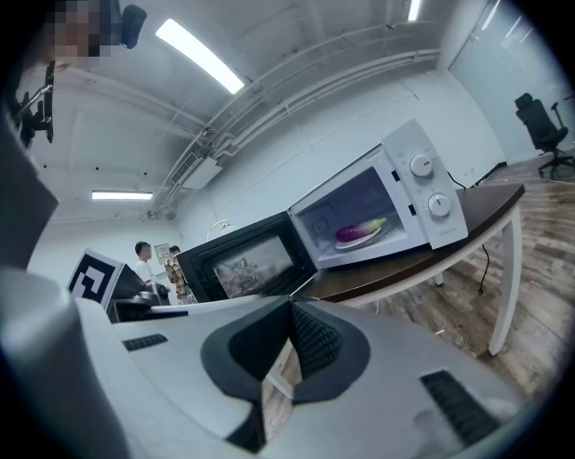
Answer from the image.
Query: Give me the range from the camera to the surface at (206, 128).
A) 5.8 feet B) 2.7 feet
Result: A) 5.8 feet
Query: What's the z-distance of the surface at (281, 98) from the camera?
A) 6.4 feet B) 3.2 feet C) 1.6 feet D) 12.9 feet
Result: A) 6.4 feet
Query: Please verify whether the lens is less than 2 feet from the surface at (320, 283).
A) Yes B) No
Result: A) Yes
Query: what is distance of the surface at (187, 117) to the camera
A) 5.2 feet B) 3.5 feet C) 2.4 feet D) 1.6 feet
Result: A) 5.2 feet
